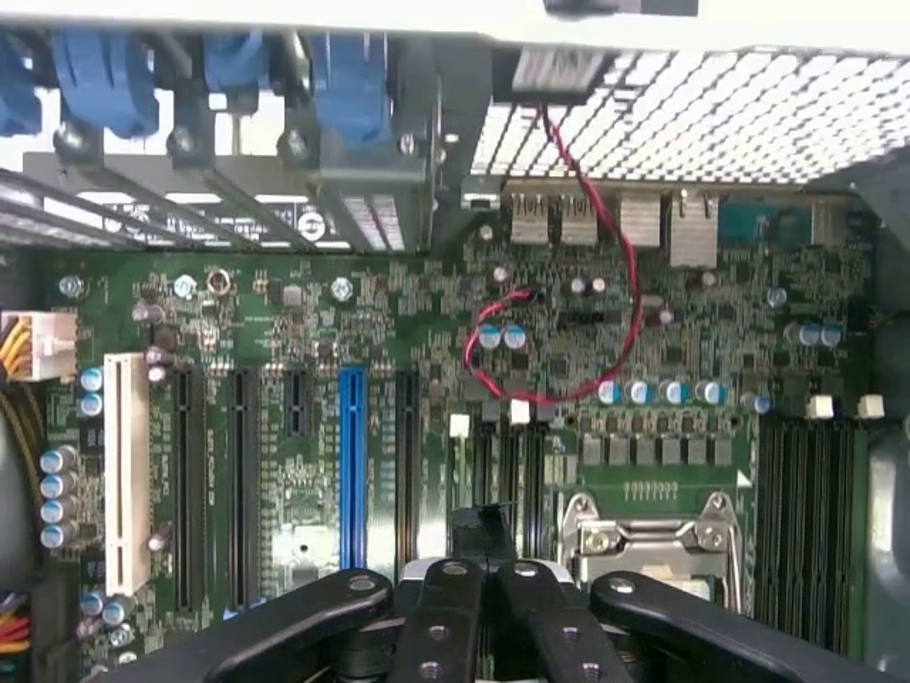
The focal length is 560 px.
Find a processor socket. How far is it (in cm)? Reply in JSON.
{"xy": [654, 532], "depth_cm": 21.7}
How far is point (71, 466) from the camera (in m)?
0.21
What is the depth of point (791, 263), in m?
0.22
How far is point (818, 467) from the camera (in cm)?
22.1
